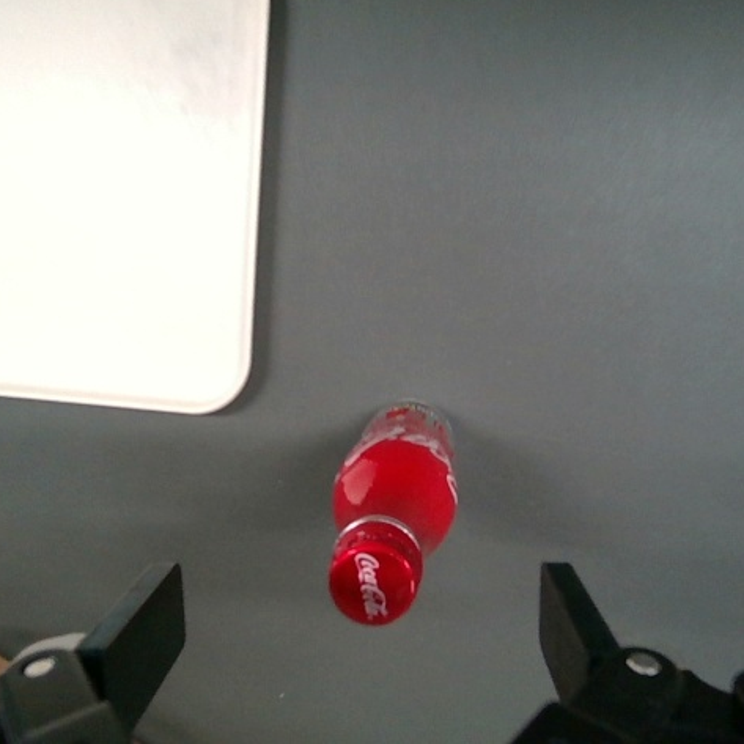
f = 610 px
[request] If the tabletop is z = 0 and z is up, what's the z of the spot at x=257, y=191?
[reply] 0 centimetres
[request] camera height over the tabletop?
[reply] 34 centimetres
